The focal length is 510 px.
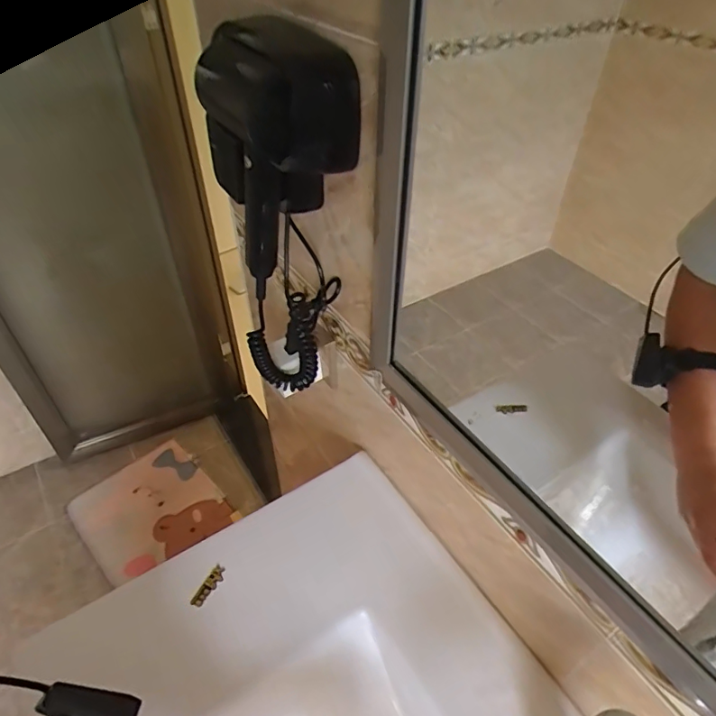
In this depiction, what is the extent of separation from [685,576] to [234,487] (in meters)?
1.29

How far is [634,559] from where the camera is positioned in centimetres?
70.2

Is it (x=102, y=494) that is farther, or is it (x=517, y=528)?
(x=102, y=494)

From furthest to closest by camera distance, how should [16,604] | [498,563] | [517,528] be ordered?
[16,604] > [498,563] > [517,528]

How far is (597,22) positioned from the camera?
2159 mm

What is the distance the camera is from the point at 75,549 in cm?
149.7

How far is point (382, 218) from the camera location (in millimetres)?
443

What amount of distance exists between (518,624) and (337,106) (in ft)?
1.77

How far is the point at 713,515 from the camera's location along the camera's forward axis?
1.816ft

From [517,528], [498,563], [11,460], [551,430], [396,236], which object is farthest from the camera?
[11,460]

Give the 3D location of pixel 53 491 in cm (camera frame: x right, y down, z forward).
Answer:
(-97.5, 42.9, 162.3)

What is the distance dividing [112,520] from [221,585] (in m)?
1.15

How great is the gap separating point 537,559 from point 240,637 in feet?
1.08

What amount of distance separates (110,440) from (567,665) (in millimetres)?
1626

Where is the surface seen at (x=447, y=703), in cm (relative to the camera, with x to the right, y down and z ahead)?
(9.1, 35.3, 51.7)

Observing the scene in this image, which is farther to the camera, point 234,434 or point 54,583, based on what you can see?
point 234,434

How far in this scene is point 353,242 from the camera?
1.683 feet

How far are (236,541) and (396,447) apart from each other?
0.766 feet

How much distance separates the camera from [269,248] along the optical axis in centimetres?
54.8

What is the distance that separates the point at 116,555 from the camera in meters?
1.49

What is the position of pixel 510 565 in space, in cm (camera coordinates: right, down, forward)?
(15.5, 21.0, 51.2)

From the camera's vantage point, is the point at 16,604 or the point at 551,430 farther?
the point at 16,604

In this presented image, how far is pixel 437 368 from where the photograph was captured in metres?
2.16
